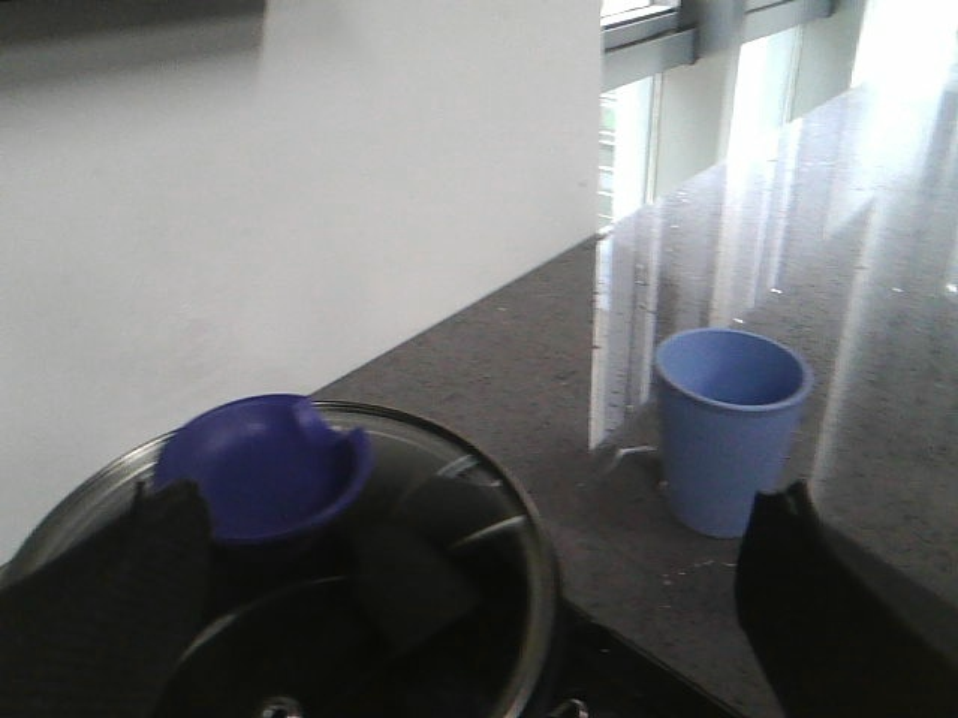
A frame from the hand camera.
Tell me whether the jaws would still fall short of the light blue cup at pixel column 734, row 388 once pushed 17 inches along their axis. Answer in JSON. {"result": false}
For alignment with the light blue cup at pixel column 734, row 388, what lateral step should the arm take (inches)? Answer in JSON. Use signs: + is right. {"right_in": 6.2}
